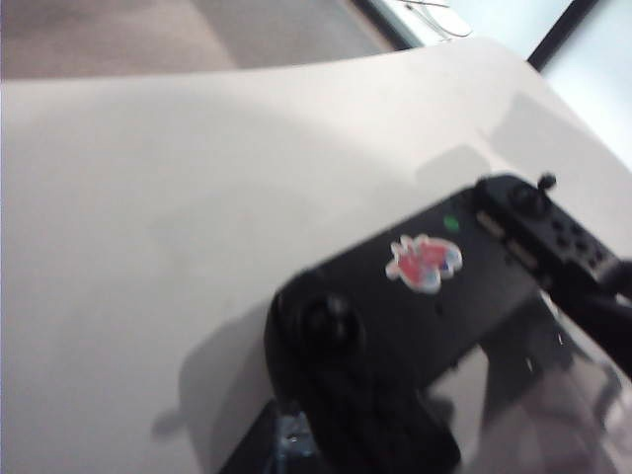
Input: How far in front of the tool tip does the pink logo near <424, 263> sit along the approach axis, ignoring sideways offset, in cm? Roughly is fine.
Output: around 15 centimetres
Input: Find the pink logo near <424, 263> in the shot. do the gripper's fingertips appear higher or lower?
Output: lower
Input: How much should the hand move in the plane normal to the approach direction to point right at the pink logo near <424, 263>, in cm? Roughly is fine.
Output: right: 6 centimetres; down: 6 centimetres
